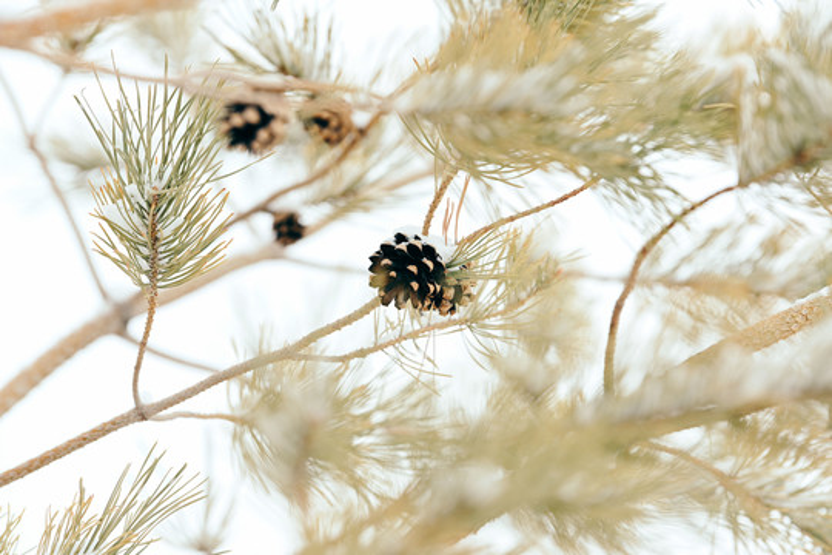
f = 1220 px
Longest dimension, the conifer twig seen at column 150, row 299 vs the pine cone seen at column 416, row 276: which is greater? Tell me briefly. The conifer twig, I'd say.
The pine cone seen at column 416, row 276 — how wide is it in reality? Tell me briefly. Probably around 3.3 cm.
